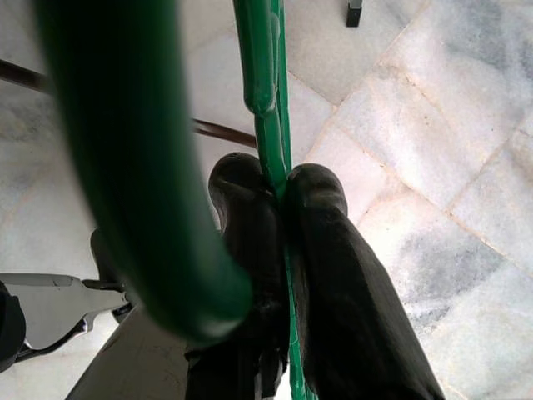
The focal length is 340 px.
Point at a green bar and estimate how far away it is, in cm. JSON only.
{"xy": [112, 50], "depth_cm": 5.2}
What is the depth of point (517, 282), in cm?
62.3
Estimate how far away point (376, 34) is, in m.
0.623
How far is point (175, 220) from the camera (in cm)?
6.1
